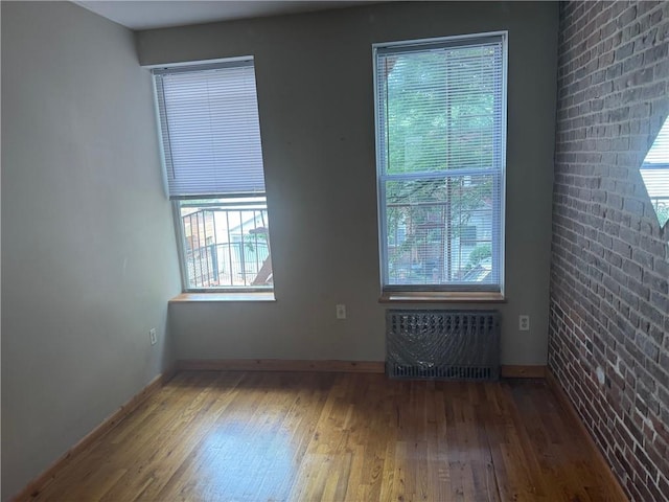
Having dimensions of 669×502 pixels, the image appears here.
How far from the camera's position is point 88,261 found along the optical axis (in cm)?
264

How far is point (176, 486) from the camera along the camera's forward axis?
2.26 metres

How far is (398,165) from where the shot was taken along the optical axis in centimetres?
319

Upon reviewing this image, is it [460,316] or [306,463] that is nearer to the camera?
[306,463]

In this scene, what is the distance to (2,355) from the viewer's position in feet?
6.84

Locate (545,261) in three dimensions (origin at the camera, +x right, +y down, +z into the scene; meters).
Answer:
(1.39, 0.07, 3.05)

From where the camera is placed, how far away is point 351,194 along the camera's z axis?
3182 mm

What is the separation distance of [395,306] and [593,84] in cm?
178

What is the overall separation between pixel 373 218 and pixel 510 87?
1.19m

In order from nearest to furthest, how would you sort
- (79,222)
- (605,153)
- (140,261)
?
(605,153)
(79,222)
(140,261)

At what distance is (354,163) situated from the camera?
314cm

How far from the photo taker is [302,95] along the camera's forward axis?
3115 millimetres

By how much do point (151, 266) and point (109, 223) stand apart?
1.70 ft

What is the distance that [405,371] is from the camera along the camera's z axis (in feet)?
10.7

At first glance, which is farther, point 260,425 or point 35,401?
point 260,425

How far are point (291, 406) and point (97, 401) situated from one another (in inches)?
45.2

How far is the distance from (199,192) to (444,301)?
1962 mm

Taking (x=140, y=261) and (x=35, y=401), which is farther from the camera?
(x=140, y=261)

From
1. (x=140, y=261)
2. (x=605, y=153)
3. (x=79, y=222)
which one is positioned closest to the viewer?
(x=605, y=153)

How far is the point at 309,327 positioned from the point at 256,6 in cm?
217

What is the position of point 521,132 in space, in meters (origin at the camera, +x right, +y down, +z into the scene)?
(1.18, -0.75, 2.93)

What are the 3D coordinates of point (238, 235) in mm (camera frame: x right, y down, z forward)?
(-728, -115, 3520)

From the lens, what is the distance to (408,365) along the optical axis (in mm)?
3254
